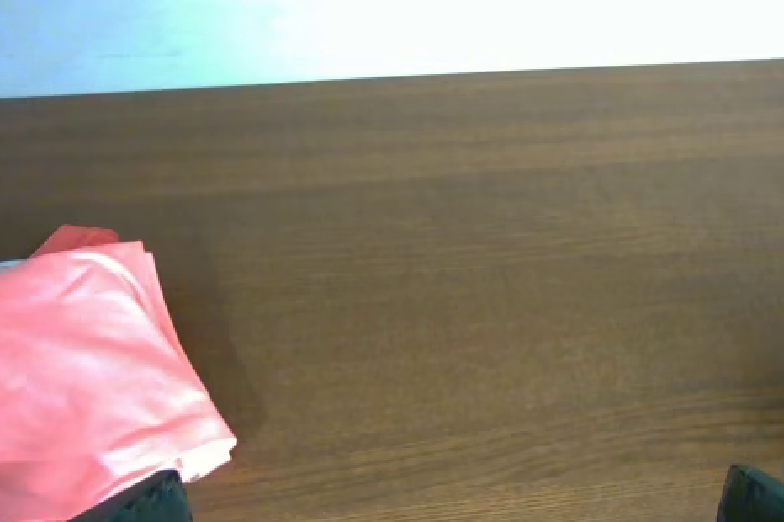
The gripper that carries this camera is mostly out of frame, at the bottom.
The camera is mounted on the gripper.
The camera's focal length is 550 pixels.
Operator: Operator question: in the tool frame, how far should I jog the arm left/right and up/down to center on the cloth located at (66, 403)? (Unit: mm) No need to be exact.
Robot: 215mm left, 106mm down
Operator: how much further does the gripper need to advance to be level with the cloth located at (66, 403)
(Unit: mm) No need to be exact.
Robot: roughly 170mm
